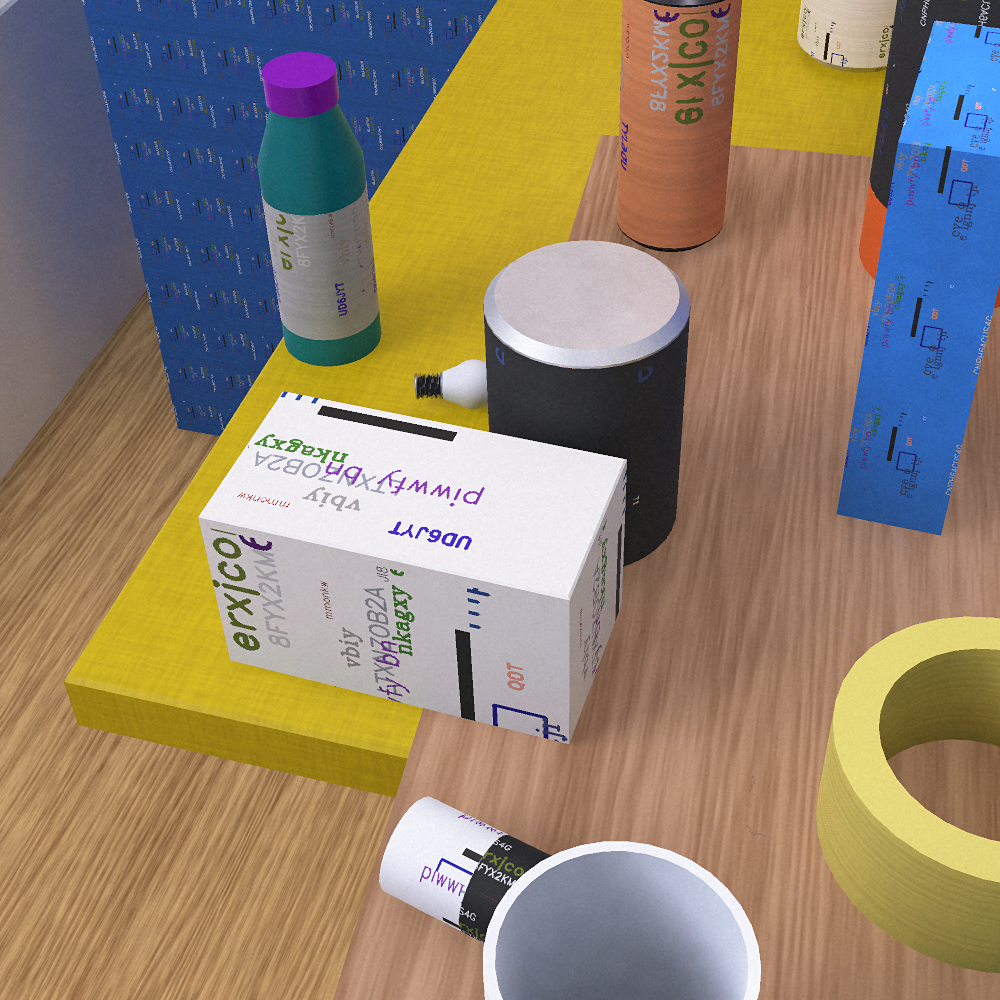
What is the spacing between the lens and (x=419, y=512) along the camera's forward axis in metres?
0.528

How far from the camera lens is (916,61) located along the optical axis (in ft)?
2.176

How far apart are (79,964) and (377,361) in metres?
0.957

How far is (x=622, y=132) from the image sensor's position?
0.738m

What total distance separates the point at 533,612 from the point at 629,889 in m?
0.114

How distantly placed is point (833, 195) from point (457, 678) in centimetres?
38.2

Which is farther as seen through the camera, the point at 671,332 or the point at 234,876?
the point at 234,876

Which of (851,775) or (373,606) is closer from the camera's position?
(851,775)

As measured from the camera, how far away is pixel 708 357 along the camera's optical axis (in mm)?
705

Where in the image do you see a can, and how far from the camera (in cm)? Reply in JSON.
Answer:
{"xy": [595, 367], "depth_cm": 53.4}

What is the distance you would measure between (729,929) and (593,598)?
0.526 ft

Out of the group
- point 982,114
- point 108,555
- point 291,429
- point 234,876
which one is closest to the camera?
point 982,114

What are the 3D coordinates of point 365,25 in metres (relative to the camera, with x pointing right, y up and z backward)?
(-0.132, 0.464, -1.532)

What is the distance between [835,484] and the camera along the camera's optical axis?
642 mm

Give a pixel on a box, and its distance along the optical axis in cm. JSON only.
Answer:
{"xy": [420, 562], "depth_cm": 51.1}

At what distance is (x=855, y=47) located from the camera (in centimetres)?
87.4

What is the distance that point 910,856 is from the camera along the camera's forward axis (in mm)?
462

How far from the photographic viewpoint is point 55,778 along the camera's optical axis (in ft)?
5.294

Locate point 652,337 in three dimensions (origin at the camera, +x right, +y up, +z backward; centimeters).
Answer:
(5.3, 5.6, -53.9)
